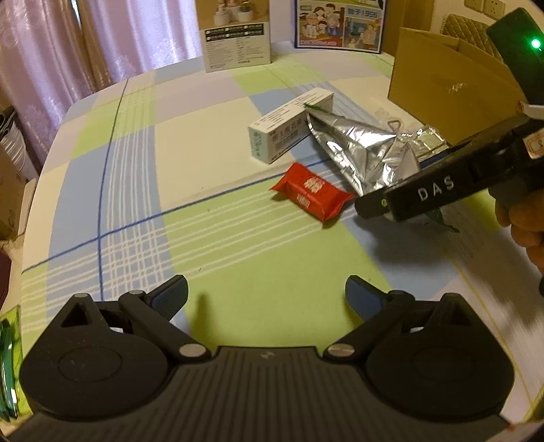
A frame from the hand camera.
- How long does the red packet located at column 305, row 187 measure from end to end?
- I make the red packet located at column 305, row 187 about 2.2 inches.
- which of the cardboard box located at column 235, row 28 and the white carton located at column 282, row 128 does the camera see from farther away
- The cardboard box is the more distant one.
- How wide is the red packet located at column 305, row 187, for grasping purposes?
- roughly 1.2 inches
